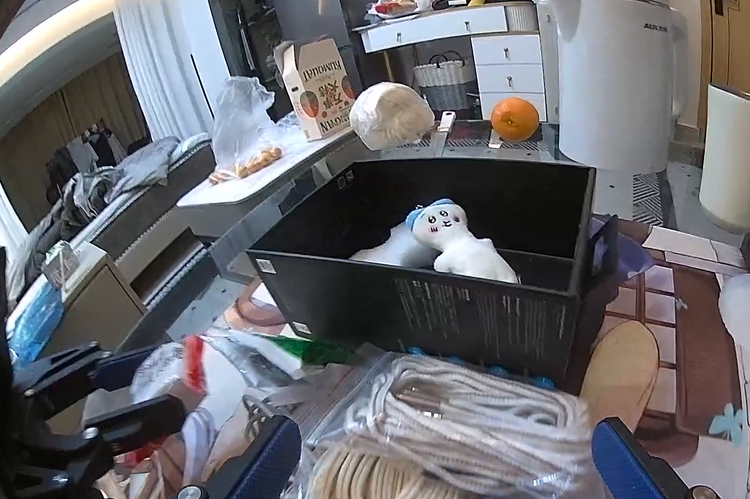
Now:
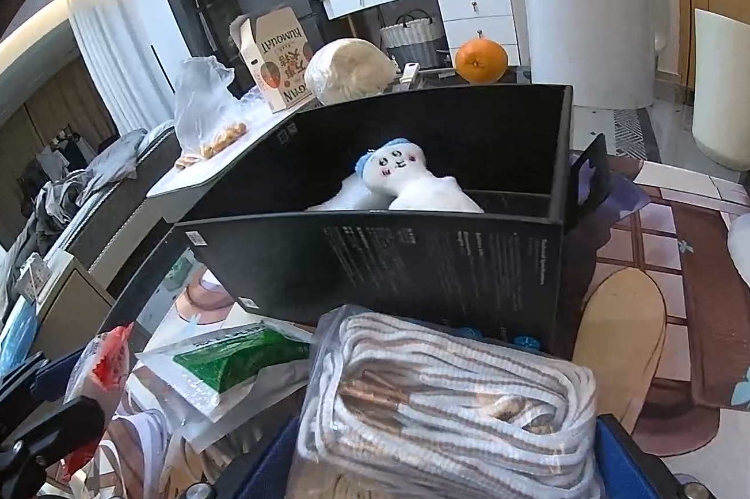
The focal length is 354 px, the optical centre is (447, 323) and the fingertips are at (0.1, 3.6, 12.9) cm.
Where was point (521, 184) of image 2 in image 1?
[546, 246]
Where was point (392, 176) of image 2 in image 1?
[439, 233]
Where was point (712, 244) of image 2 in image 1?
[705, 302]
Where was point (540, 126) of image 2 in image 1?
[567, 202]
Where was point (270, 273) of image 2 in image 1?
[328, 304]
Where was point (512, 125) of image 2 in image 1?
[543, 197]
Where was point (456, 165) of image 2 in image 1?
[492, 226]
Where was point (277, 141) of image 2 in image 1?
[336, 186]
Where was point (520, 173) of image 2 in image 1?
[546, 237]
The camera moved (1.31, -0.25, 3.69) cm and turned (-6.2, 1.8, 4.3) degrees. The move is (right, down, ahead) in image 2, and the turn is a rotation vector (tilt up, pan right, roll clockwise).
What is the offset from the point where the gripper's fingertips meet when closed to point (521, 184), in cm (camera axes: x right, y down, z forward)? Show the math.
Same point in image 1: (546, 246)
Lens distortion: too large to triangulate
Depth by eye ≈ 18.9 cm
Right of the camera ≈ 4.2 cm
Down from the camera ≈ -8.0 cm
Offset = (right, down, depth) - fingertips = (4.2, -8.0, 18.9) - (0.1, 3.6, 12.9) = (4.1, -11.6, 6.0) cm
Between the fingers? no
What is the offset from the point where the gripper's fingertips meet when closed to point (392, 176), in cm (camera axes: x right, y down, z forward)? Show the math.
Same point in image 1: (439, 233)
Lens distortion: too large to triangulate
Depth by eye ≈ 17.0 cm
Right of the camera ≈ -2.8 cm
Down from the camera ≈ -7.6 cm
Offset = (right, down, depth) - fingertips = (-2.8, -7.6, 17.0) - (0.1, 3.6, 12.9) = (-2.9, -11.2, 4.1) cm
Between the fingers? no
